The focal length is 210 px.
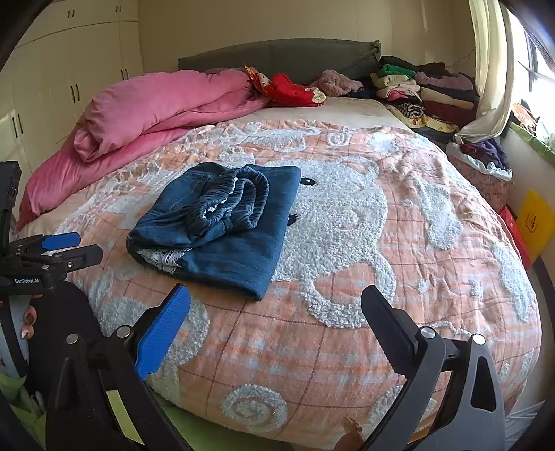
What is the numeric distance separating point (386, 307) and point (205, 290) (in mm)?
182

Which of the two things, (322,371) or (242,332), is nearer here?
(322,371)

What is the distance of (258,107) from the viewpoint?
97.0 cm

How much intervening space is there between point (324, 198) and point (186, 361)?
27.3cm

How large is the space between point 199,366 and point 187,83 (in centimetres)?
86.6

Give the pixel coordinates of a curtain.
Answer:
(492,69)

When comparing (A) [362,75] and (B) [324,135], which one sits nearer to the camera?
(B) [324,135]

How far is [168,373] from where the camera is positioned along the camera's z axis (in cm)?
16.5

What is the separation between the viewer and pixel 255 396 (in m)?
0.145

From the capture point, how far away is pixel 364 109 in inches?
38.99

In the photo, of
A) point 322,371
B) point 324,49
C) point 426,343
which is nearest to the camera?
point 426,343

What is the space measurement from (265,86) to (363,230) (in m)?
1.110

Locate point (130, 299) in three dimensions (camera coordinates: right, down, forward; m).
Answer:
(-0.179, 0.088, 0.210)

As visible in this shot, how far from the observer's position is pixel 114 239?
0.913 ft

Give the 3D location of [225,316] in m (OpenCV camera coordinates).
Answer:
(-0.048, 0.085, 0.190)

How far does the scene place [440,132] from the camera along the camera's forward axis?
1.119 meters

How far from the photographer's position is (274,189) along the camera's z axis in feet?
0.944

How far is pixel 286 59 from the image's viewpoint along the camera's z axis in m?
1.534
